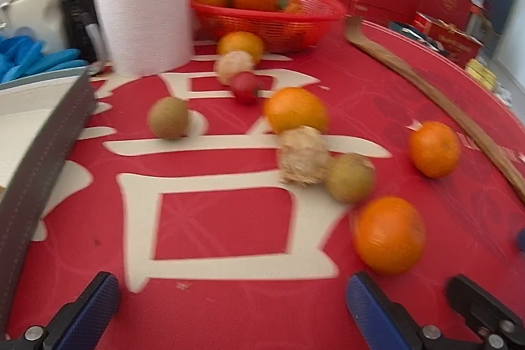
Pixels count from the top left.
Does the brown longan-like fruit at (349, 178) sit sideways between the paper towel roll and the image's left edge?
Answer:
No
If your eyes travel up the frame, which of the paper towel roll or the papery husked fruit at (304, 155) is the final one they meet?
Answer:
The paper towel roll
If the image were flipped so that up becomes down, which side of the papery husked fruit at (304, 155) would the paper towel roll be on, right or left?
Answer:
Left
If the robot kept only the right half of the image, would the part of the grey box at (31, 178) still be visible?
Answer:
No
